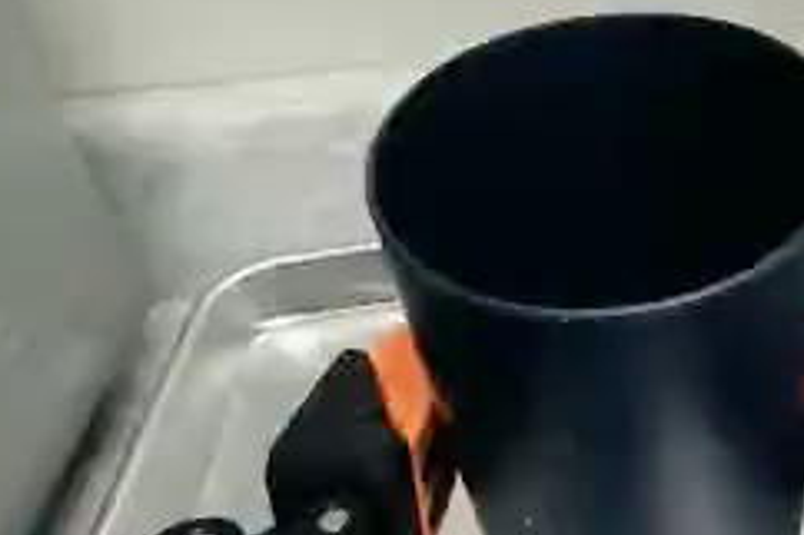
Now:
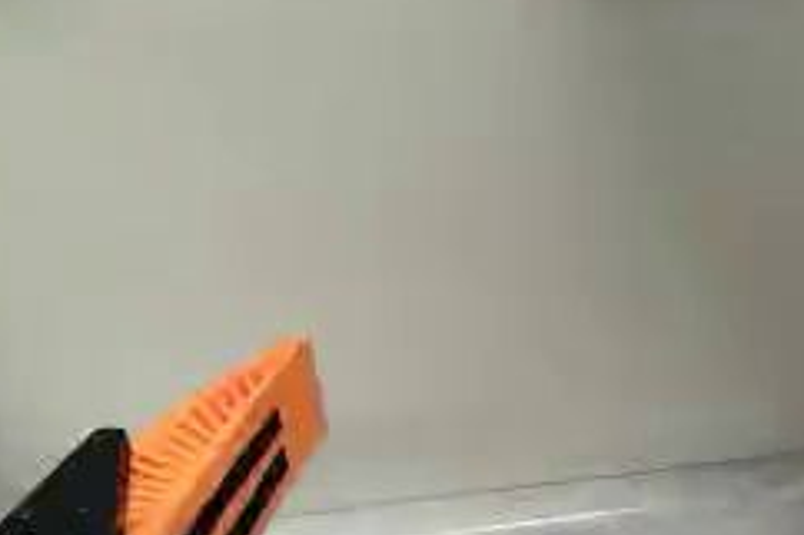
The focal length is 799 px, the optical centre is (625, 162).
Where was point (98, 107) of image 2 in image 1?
out of view
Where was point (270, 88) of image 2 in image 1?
out of view
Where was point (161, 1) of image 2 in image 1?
out of view
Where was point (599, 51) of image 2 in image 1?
out of view
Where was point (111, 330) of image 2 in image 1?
out of view
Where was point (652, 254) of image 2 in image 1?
out of view
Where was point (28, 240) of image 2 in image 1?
out of view
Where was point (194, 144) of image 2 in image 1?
out of view
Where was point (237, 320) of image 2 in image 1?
out of view
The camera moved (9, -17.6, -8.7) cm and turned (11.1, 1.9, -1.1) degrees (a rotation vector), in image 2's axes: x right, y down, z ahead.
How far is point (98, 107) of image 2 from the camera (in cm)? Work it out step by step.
Match in image 1: out of view, so can't triangulate
Depth by eye ≈ 35.2 cm
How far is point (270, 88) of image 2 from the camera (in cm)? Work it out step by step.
Match in image 1: out of view, so can't triangulate
Depth by eye ≈ 36.0 cm
